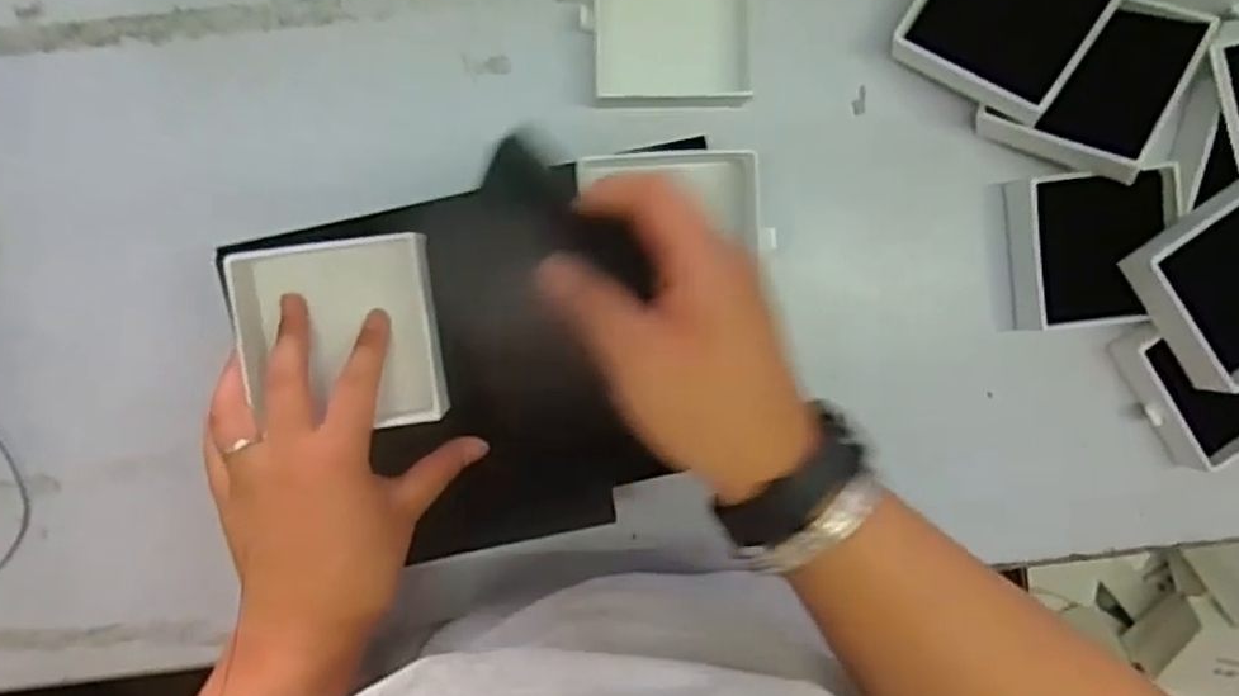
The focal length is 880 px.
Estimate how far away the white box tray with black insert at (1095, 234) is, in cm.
50.8
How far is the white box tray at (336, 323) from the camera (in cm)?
42.2
